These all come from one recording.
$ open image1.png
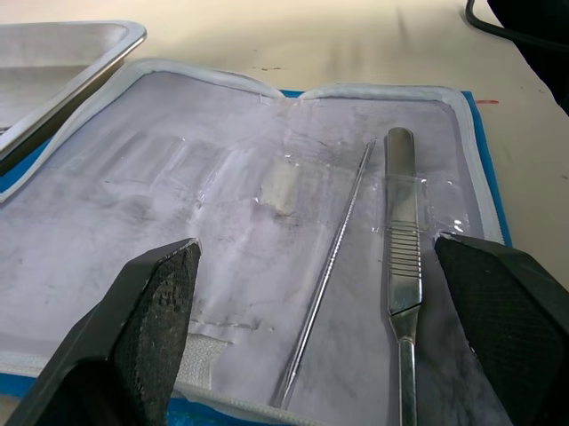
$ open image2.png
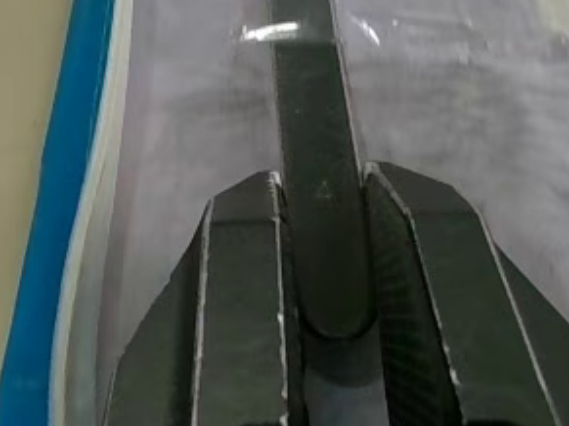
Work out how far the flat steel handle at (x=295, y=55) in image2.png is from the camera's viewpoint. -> 11.8 centimeters
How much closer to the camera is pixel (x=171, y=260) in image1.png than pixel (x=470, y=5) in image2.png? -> 4.8 centimeters
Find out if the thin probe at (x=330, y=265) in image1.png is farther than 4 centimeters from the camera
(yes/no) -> yes
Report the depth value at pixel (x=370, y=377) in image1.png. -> 7.9 centimeters
